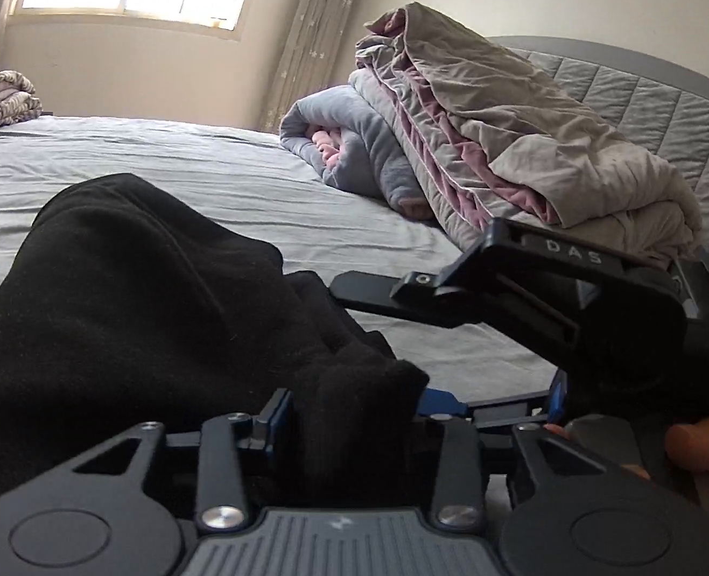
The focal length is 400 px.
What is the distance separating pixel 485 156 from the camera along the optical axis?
0.562 m

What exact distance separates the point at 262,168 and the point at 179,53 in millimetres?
1638

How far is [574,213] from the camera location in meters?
0.446

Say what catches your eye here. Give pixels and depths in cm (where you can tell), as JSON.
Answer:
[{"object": "black fleece garment", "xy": [129, 310]}, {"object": "grey bed sheet", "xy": [129, 157], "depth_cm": 61.4}, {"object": "quilted headboard", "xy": [669, 114]}]

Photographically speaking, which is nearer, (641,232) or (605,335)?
(605,335)

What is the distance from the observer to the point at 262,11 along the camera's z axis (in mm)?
1850

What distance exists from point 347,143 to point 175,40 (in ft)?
5.578

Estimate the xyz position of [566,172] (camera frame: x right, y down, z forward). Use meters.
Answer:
(0.275, -0.152, 0.454)

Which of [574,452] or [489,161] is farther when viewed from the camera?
[489,161]

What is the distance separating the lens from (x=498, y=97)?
2.013 feet

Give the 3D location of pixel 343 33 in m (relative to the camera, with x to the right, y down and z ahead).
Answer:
(-0.054, -1.512, 2.035)

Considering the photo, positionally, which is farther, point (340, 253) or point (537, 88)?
point (537, 88)

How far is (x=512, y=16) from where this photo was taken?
1172mm

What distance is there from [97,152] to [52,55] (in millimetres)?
1671

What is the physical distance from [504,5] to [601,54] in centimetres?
53.2

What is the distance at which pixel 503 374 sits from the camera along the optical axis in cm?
32.1

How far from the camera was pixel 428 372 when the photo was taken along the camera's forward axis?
295mm

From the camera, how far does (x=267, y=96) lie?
82.25 inches
